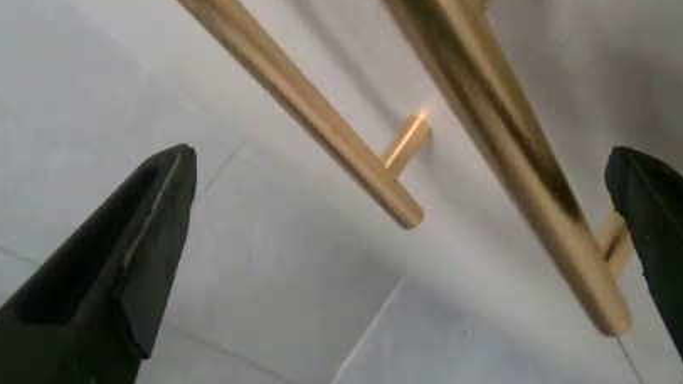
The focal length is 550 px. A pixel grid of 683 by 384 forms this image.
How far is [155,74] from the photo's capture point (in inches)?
20.23

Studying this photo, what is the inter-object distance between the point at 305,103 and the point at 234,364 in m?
0.63

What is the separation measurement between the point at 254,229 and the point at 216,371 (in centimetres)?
19.9

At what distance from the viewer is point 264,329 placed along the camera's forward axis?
28.77 inches

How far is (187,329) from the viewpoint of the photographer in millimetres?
664

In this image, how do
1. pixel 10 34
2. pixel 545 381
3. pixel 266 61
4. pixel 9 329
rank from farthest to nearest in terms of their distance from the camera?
pixel 545 381, pixel 10 34, pixel 266 61, pixel 9 329

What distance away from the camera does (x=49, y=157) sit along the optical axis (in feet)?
1.61

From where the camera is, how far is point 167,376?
0.67m

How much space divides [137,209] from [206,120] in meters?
0.48

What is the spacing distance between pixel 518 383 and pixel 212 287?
395mm

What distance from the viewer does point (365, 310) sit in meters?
0.83

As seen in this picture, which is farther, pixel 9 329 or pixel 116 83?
pixel 116 83

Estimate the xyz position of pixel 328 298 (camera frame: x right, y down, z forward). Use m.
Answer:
(-0.016, 0.149, 0.777)

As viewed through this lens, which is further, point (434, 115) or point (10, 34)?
point (10, 34)

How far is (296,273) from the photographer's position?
0.72 m

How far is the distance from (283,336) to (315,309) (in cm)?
5.6

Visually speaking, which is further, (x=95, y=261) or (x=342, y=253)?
(x=342, y=253)

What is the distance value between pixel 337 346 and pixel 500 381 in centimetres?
24.5

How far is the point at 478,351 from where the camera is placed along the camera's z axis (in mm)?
736

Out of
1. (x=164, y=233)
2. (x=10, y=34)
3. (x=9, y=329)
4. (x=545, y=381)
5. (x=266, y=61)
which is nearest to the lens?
(x=9, y=329)

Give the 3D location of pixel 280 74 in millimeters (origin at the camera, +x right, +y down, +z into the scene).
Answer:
(-17, -33, 154)

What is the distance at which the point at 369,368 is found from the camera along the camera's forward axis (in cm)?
82.3

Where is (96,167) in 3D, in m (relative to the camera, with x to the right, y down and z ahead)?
(-0.226, -0.023, 0.519)
